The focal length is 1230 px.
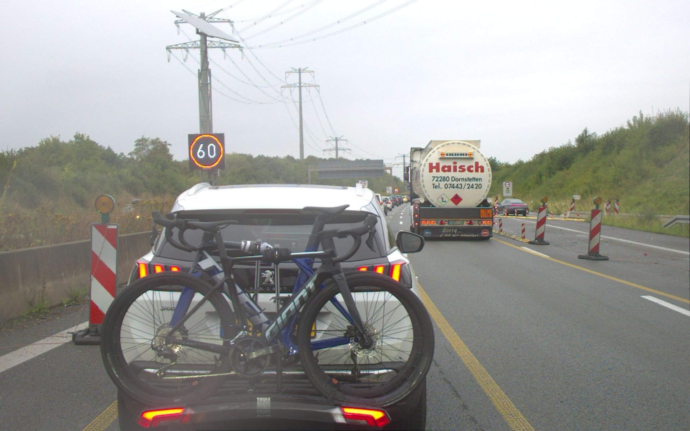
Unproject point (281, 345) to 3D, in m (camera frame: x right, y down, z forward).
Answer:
(-0.31, 0.68, 6.29)

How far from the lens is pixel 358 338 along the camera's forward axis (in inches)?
261

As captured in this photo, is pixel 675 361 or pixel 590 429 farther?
pixel 675 361

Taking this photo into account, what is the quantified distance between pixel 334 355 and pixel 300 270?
0.46 m

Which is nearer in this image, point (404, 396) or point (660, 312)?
point (404, 396)

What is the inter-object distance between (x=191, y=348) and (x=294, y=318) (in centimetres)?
62

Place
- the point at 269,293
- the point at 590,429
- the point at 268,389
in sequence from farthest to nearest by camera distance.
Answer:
the point at 590,429 > the point at 269,293 > the point at 268,389

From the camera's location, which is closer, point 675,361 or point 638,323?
point 675,361

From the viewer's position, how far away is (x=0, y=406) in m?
8.78

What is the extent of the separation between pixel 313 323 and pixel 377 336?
448 mm

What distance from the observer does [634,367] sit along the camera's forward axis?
429 inches

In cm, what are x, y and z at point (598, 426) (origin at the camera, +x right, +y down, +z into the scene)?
(171, 143, 825)

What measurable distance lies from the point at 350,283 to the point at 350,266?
0.63ft

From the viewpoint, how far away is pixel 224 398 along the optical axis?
6096mm

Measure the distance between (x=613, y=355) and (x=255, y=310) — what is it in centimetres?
622

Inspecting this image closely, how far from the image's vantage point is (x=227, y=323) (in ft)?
21.7

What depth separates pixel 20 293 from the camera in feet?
47.9

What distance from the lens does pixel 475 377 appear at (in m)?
10.2

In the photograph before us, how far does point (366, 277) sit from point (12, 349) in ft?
20.4

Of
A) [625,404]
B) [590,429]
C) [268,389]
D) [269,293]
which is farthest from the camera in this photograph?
[625,404]

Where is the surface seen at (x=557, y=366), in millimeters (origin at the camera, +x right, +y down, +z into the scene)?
(1929, 1386, 11085)

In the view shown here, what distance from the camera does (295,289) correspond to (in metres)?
6.64

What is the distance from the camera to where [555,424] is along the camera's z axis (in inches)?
324
